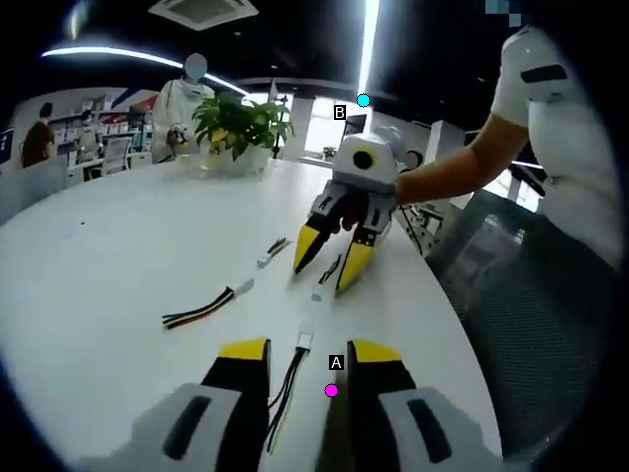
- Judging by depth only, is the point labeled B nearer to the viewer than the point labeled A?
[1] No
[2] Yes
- [1] No
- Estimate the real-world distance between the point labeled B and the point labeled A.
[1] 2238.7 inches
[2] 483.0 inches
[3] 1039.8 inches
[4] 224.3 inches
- [4] 224.3 inches
